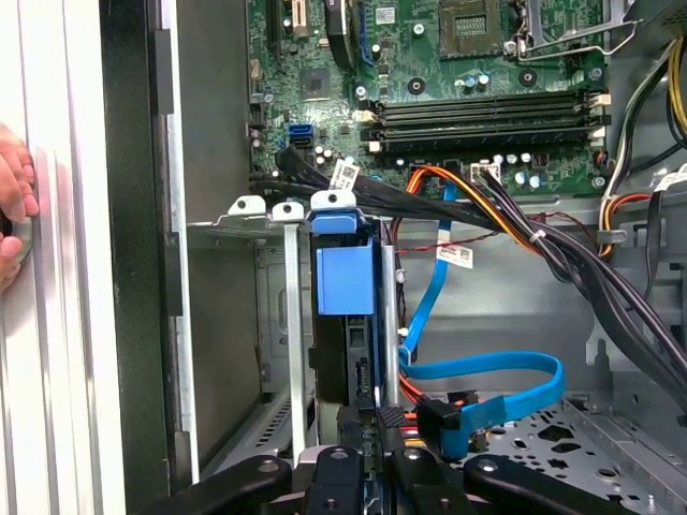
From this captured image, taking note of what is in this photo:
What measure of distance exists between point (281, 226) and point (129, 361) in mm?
79

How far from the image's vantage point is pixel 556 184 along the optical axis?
0.29 meters

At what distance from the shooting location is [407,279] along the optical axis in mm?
319

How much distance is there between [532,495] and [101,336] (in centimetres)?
35.3

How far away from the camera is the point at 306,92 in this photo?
0.30 m

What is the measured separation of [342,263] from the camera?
6.47 inches

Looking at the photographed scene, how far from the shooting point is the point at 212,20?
0.24 meters

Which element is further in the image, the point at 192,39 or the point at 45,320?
the point at 45,320

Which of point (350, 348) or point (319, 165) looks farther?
point (319, 165)

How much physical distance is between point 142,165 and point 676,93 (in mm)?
303

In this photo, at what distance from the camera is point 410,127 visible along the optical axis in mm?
290

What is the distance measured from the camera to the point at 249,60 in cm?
30.8

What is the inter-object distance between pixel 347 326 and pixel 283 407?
0.14 metres

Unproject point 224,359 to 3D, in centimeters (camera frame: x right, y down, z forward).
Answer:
(-6.7, 5.6, 24.6)

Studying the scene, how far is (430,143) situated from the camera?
0.28 meters

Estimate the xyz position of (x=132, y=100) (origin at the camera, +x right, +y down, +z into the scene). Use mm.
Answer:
(-76, -59, 155)

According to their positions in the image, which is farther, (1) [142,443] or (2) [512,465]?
(1) [142,443]

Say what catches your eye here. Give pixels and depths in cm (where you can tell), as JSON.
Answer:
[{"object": "blue data cable", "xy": [485, 363]}, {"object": "drive cage", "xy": [249, 212], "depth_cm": 16.7}, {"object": "disk", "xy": [346, 279], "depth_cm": 16.4}]
